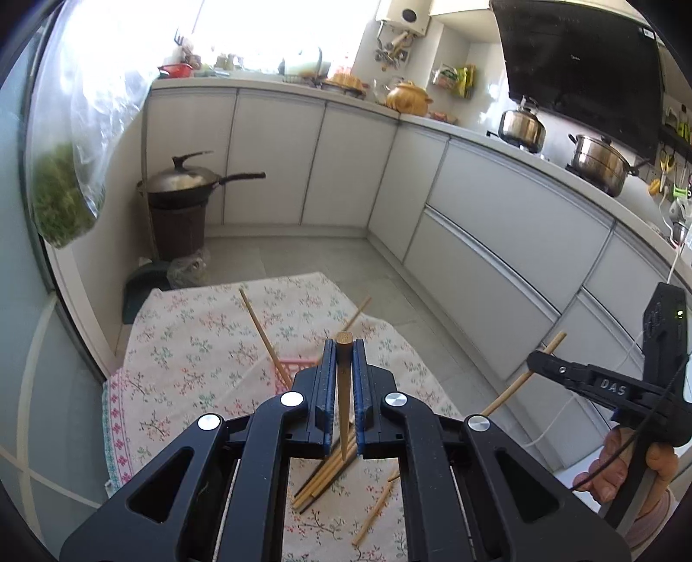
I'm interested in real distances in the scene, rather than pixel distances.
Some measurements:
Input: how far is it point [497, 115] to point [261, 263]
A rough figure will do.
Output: 157cm
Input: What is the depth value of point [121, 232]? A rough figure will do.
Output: 69cm
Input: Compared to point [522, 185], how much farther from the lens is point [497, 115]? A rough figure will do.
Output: 49cm
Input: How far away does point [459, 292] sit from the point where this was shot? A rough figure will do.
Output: 98cm
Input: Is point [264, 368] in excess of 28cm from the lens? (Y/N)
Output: Y
